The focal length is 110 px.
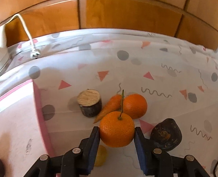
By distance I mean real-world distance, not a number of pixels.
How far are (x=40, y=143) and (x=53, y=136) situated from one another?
0.082 feet

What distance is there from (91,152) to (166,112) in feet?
0.536

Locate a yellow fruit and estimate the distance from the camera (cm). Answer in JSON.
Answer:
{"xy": [101, 158], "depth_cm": 11.4}

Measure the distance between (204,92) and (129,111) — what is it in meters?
0.247

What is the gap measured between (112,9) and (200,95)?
0.372 meters

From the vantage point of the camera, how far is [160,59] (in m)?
0.287

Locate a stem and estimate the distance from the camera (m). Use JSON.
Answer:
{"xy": [122, 104], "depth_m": 0.163}

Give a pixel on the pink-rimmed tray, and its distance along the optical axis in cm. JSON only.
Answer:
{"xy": [39, 112], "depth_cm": 15.0}

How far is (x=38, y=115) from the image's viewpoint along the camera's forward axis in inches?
5.28

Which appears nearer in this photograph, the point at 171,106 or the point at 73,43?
the point at 171,106

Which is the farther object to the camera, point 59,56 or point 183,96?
point 59,56

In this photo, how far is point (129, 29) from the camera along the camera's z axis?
0.368 metres

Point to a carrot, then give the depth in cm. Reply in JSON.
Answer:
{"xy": [109, 107], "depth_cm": 17.0}

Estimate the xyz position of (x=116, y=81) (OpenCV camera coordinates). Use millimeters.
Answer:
(16, -15, 228)

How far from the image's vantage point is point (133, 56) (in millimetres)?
280

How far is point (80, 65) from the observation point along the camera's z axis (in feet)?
0.820

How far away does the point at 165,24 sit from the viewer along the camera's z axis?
0.350 m

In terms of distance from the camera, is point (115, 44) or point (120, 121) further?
point (115, 44)

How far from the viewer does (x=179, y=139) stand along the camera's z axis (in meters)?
0.121

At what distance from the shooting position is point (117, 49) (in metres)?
0.276

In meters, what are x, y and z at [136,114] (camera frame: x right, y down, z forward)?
(0.039, 0.038, 0.157)
